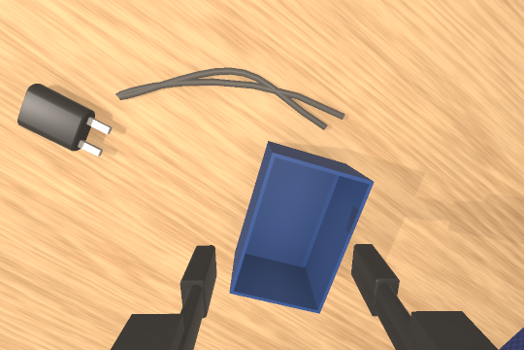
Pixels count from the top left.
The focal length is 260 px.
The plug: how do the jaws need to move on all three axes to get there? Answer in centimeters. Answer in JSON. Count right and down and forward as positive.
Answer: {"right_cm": -17.5, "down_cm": -5.6, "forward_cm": 11.4}
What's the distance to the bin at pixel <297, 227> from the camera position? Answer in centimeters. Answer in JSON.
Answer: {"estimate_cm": 26.2}
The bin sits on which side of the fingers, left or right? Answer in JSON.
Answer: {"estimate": "right"}
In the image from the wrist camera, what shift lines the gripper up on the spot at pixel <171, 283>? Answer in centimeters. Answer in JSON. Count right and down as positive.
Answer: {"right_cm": -10.6, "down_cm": 11.5}
